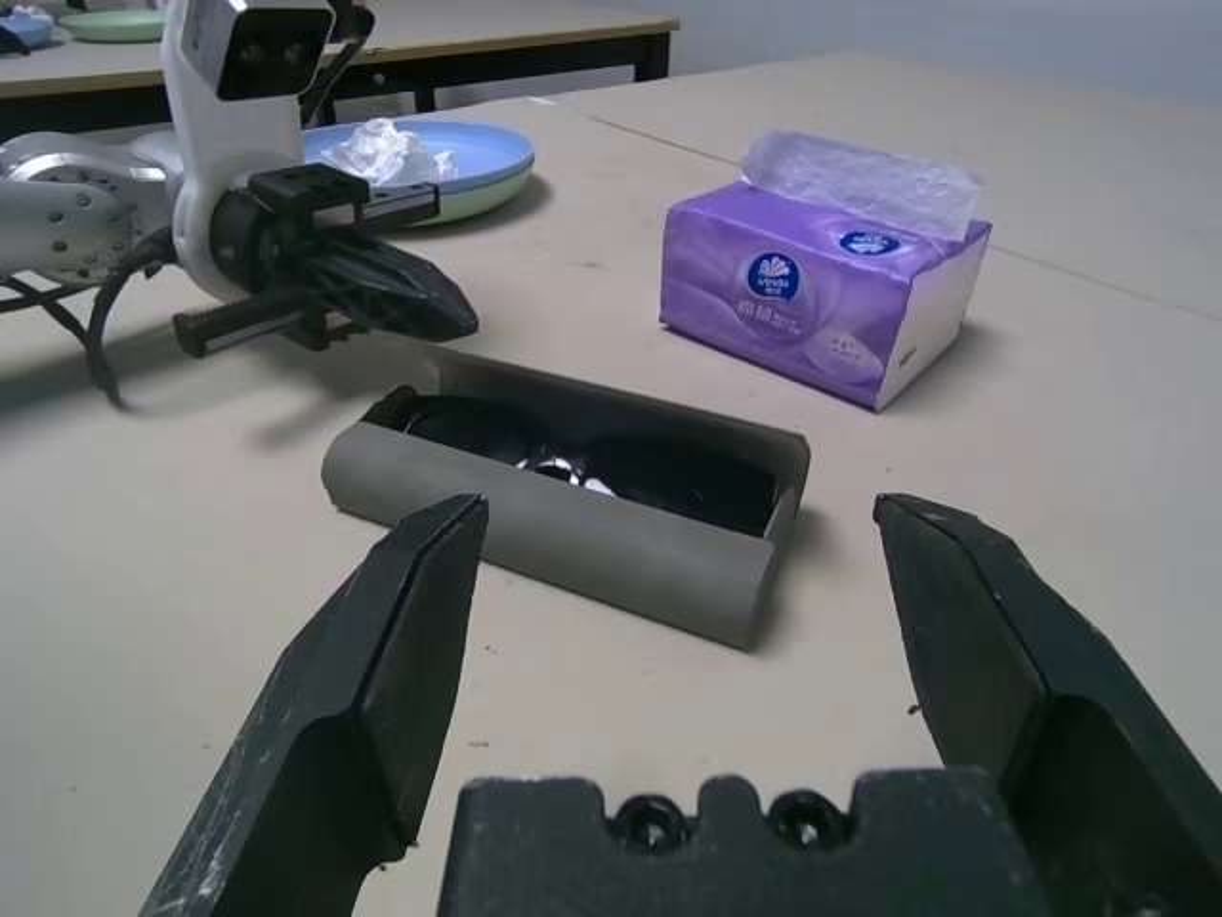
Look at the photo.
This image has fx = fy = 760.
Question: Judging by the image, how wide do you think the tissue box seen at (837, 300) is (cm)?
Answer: It measures about 7.7 centimetres.

